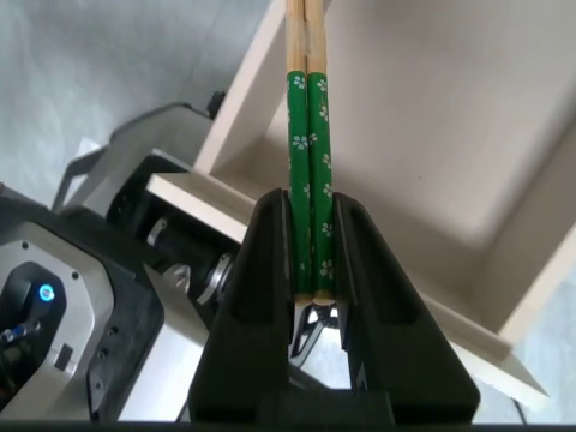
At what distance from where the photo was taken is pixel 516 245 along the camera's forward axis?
42.7 cm

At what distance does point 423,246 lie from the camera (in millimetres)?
513

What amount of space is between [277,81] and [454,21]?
0.717ft

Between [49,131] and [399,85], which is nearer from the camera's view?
[399,85]

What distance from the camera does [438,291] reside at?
0.480m

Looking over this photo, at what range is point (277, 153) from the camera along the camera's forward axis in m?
0.521

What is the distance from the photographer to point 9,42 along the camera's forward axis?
0.968 metres

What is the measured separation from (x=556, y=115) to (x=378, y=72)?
0.208 m

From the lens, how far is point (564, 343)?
798 millimetres

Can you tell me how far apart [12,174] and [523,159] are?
3.965 ft

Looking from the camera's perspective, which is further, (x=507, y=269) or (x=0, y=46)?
(x=0, y=46)

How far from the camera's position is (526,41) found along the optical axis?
451mm

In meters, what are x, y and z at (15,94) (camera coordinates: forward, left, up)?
(1.003, 0.707, 0.316)

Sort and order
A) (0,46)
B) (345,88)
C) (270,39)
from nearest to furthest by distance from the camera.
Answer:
1. (270,39)
2. (345,88)
3. (0,46)

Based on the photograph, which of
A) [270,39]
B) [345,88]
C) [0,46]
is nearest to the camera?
[270,39]

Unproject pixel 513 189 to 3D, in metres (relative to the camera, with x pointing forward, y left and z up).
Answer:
(0.479, -0.271, 0.033)

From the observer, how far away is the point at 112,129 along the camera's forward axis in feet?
3.115

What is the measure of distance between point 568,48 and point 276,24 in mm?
336

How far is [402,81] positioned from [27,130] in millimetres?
996

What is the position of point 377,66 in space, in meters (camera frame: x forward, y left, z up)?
(0.482, -0.109, 0.182)

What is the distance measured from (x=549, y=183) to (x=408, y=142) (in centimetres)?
15.7

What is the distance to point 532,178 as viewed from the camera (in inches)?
18.51
